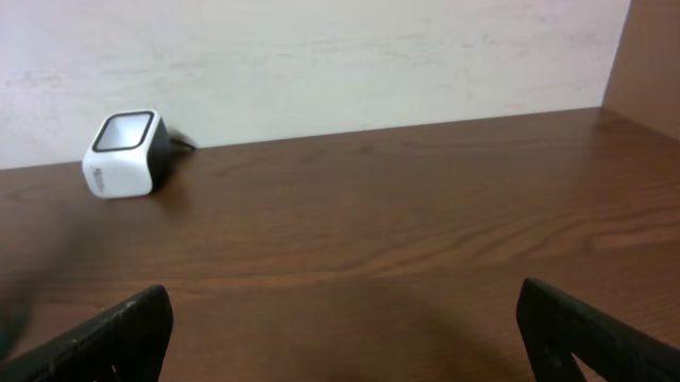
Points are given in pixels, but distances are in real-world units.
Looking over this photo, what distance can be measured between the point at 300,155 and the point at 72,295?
33.3 centimetres

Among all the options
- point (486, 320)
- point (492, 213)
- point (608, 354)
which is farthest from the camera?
point (492, 213)

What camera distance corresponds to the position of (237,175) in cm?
50.8

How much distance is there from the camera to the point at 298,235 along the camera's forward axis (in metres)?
0.381

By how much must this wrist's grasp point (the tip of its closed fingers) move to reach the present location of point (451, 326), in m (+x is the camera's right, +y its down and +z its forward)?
(0.090, 0.073, 0.175)

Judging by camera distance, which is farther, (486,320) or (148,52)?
(148,52)

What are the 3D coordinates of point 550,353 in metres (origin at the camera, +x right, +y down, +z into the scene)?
(0.052, 0.040, 0.083)

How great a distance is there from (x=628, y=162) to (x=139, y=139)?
0.660 m

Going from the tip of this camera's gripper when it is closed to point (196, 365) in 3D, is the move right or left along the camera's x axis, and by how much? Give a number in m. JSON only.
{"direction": "left", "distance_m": 0.106}

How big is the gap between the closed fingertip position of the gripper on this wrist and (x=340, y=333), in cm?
19.3

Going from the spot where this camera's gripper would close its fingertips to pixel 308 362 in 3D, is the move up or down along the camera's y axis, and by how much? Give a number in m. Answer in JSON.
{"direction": "down", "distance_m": 0.093}

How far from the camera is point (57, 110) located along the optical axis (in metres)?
0.549

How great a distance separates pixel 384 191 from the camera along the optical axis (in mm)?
441

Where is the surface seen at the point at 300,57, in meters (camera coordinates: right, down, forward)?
(-0.058, -0.207, 0.539)

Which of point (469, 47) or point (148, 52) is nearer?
point (148, 52)

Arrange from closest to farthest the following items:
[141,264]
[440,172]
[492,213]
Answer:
[141,264], [492,213], [440,172]

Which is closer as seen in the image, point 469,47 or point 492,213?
point 492,213

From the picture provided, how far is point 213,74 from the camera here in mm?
542

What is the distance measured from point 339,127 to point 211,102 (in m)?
0.216

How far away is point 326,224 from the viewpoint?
1.286 ft

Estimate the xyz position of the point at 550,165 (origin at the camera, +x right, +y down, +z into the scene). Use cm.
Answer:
(29.2, -3.4, 46.7)

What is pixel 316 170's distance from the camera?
50.3 centimetres

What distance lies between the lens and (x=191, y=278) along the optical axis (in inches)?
13.20

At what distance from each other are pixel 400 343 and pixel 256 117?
442 millimetres

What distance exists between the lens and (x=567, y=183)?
426mm

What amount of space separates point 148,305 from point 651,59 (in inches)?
28.72

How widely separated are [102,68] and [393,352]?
571mm
